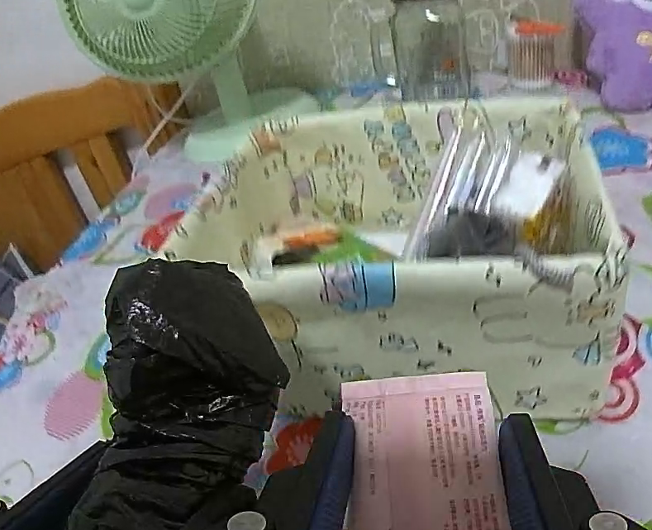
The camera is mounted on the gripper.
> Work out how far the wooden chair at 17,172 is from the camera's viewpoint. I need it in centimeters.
83.5
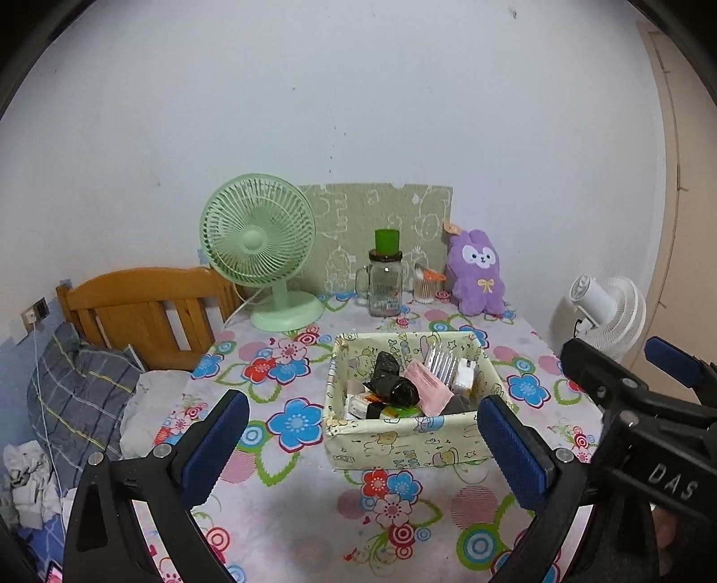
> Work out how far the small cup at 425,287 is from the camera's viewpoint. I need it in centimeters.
65.0
